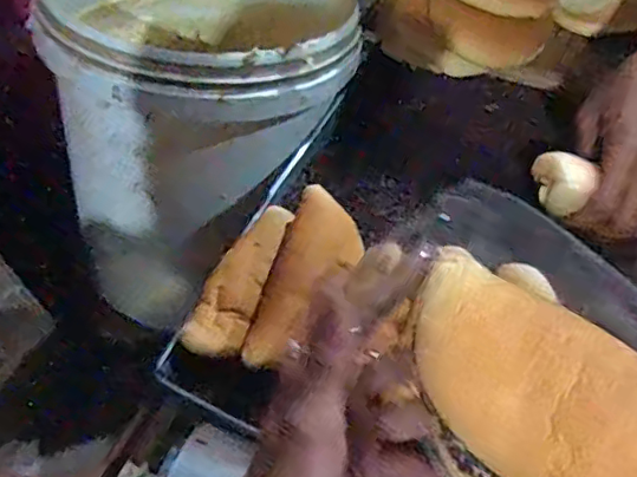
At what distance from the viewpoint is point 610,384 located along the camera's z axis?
243 millimetres

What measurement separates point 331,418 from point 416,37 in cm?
47.3

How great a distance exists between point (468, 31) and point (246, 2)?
1.043 feet

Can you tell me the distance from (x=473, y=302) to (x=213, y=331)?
12.19 inches

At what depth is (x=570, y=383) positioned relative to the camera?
0.807ft

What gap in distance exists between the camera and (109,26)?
2.454 ft

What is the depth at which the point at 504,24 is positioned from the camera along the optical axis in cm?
67.2

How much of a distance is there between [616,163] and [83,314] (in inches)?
17.73

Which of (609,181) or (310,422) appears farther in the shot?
(609,181)

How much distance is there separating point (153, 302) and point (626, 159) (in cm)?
42.6

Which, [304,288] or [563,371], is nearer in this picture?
[563,371]

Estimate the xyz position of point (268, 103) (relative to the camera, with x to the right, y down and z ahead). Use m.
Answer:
(-0.043, -0.117, 0.583)

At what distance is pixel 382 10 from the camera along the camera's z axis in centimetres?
63.8

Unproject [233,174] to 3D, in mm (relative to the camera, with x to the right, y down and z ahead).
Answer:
(-77, -58, 610)

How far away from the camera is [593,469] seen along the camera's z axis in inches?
9.12

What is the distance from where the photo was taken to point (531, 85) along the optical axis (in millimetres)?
684

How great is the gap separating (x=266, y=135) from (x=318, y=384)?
372mm

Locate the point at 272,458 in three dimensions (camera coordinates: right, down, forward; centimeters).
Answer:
(-1.9, 8.9, 27.1)

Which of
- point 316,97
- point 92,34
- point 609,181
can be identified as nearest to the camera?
point 609,181

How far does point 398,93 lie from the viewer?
669 millimetres

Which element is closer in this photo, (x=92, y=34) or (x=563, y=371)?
(x=563, y=371)

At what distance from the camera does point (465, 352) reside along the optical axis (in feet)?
0.875

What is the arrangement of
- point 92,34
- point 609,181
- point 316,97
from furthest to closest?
point 92,34
point 316,97
point 609,181
